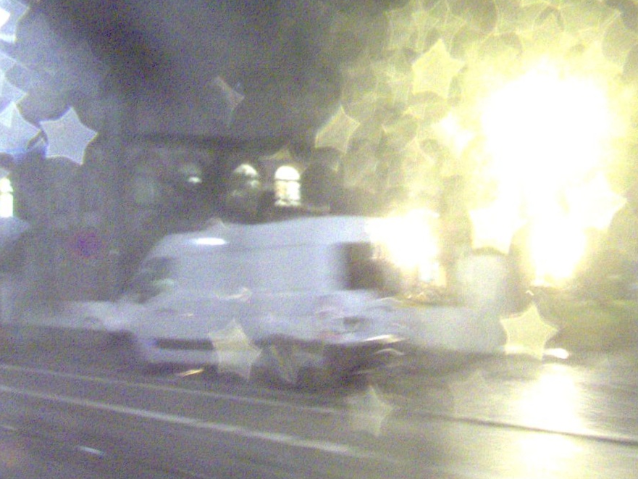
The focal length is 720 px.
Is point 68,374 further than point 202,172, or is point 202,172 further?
point 202,172

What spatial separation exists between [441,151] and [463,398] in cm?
1573

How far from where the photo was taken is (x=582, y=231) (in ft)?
186

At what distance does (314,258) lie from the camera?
33.5ft

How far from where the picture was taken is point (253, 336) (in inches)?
424

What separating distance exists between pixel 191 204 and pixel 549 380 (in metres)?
18.8

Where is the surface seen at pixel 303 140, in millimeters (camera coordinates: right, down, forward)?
(-716, -3968, 30079)

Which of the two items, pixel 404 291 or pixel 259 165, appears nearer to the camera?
pixel 404 291

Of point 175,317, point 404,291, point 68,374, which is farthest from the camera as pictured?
point 68,374

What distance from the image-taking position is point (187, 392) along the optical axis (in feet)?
36.4

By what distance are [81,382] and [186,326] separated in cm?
212

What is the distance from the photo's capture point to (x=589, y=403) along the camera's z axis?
9.23 m

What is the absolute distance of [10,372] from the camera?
13636 millimetres

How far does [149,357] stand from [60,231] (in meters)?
24.0

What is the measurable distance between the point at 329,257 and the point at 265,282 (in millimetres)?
1205

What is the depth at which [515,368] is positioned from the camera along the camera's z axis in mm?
12143

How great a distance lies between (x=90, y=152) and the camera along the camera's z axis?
32531 millimetres

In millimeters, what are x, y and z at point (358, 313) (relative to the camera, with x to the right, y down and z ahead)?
(545, 1020, 10270)

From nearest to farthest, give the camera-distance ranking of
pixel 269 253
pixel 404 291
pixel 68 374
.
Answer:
1. pixel 404 291
2. pixel 269 253
3. pixel 68 374

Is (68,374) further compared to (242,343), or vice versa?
(68,374)

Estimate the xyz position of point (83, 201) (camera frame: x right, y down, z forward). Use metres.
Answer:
(-10.99, -1.70, 33.22)

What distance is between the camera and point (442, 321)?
1423 cm

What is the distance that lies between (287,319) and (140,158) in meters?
23.5
